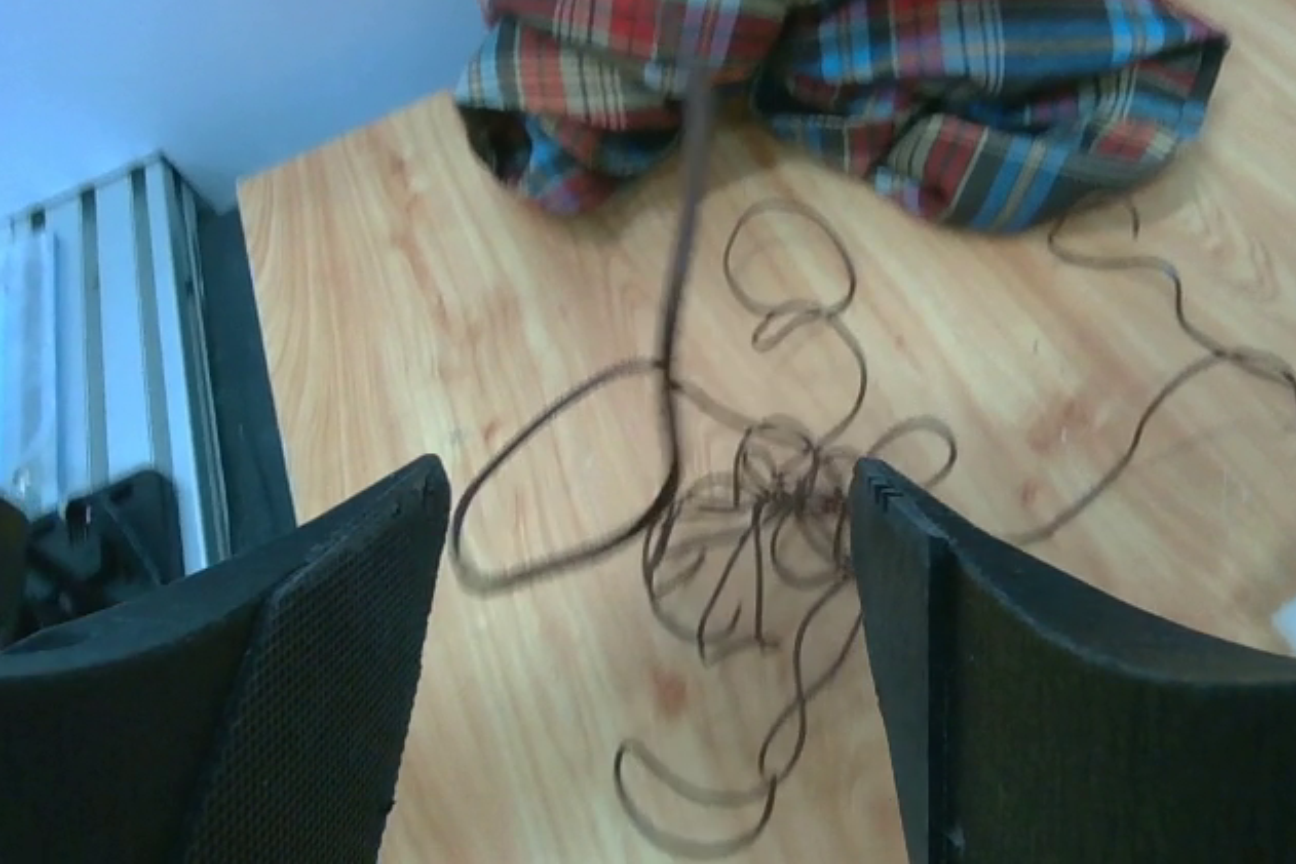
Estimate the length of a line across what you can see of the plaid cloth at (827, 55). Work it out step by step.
Physical size ≈ 30.3 cm
Edge pixels: (475, 55), (1223, 55)
Size in the image = 1223 − 475 = 748 px
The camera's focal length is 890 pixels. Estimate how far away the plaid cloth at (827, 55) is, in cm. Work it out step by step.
Distance = focal length × physical size / size in the image = 890 × 30.3 / 748 = 36.1 cm
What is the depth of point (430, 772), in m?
0.30
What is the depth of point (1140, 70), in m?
0.35
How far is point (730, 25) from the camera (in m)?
0.34
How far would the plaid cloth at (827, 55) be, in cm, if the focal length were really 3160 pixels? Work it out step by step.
Distance = focal length × physical size / size in the image = 3160 × 30.3 / 748 = 128.0 cm
